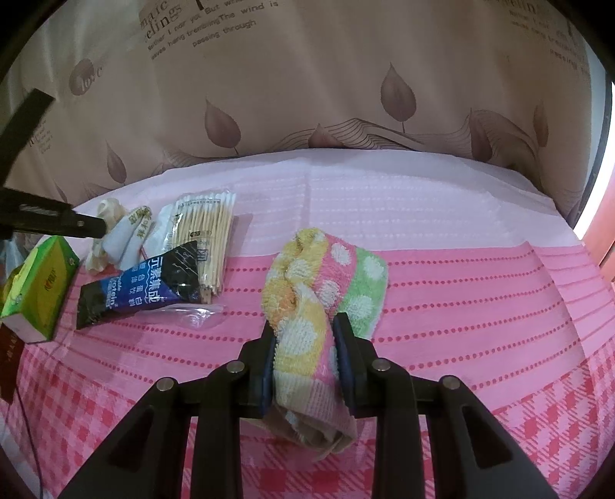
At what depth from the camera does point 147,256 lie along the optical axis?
17.9cm

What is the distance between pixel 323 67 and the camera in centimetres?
21.0

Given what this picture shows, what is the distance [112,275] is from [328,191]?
0.257 m

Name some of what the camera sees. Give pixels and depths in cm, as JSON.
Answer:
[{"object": "polka-dot towel", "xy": [327, 276], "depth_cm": 12.4}, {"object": "black-and-blue sachet", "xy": [142, 288], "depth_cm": 15.2}, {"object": "cream cloth", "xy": [110, 211], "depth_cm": 17.6}, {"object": "leaf-print curtain", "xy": [308, 96], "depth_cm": 23.9}]

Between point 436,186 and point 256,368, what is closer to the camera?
point 256,368

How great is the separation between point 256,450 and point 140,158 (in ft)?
1.589

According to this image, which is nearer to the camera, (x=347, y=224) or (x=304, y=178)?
(x=347, y=224)

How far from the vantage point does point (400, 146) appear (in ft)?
1.042

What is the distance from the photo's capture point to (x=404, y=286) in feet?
0.508

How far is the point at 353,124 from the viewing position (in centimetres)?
28.0

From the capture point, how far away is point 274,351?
89mm

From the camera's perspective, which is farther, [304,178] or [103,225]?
[304,178]

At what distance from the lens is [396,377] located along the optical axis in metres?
0.069

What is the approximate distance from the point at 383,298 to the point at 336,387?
0.230 ft

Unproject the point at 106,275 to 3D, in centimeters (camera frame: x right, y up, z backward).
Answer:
(-22.6, -1.7, -19.7)

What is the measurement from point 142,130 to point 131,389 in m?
0.404

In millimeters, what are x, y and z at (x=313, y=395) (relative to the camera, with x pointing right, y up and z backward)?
(3, -50, -76)

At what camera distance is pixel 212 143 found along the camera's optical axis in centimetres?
31.4
